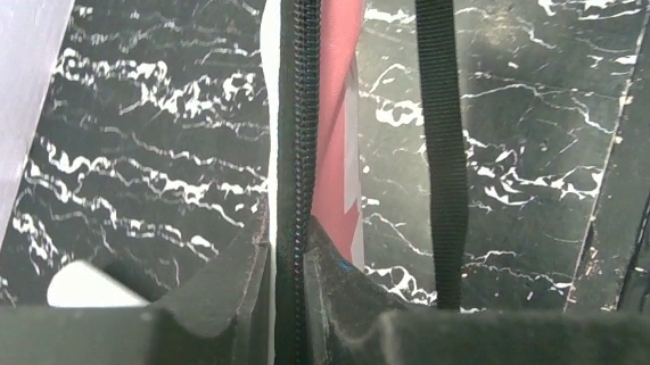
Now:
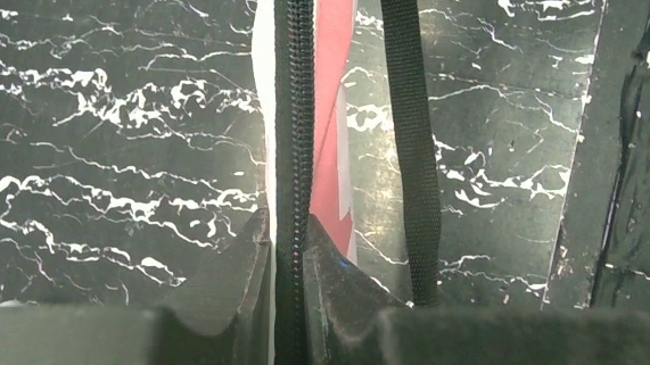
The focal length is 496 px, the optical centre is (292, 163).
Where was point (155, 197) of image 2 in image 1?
[205, 181]
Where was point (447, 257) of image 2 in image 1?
[474, 251]
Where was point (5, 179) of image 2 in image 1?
[77, 159]
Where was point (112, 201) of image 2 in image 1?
[167, 184]
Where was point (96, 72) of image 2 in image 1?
[158, 64]
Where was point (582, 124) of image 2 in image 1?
[620, 125]
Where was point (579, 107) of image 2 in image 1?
[617, 108]
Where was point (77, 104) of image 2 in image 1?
[141, 94]
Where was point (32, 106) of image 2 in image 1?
[102, 95]
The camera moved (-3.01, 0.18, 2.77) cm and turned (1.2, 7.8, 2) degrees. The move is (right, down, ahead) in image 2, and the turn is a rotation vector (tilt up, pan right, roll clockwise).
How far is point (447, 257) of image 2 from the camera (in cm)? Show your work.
In image 1: (474, 251)
Lens distortion: small
Without the rotation = (474, 251) rotated by (-1.2, -7.8, -2) degrees = (404, 253)
Disparity in x = 404 - 447 = -43 px
Pixels from centre = 404 - 292 = 112 px
Depth = (focal length * move right - pixels from centre * move ahead) / disparity = (496 * (-3.01) - 112 * 2.77) / (-43) = (-1492.96 - 310.24) / (-43) = -1803.2 / (-43) = 41.9 cm
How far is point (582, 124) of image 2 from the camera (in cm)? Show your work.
In image 1: (620, 125)
Lens distortion: small
Without the rotation = (620, 125) rotated by (-1.2, -7.8, -2) degrees = (529, 128)
Disparity in x = 529 - 582 = -53 px
Pixels from centre = 529 - 292 = 237 px
Depth = (focal length * move right - pixels from centre * move ahead) / disparity = (496 * (-3.01) - 237 * 2.77) / (-53) = (-1492.96 - 656.49) / (-53) = -2149.45 / (-53) = 40.6 cm
